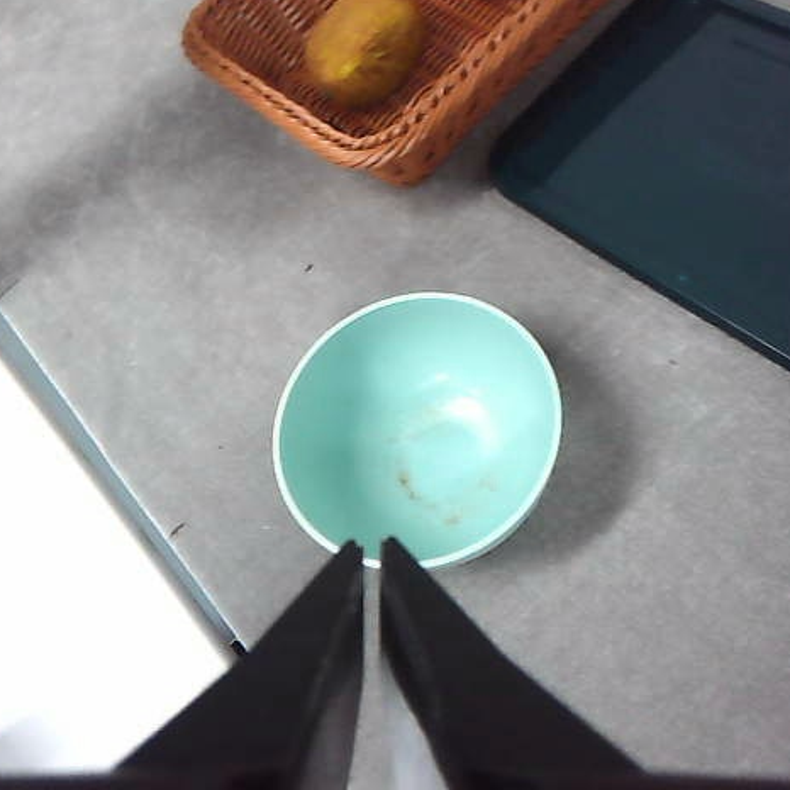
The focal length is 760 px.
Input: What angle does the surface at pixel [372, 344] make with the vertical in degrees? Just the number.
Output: 22
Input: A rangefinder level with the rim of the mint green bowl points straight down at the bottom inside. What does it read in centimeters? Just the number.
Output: 5.1
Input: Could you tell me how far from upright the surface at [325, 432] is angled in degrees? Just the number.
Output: 26
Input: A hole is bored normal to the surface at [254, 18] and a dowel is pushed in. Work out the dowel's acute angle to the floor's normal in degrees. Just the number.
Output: 64
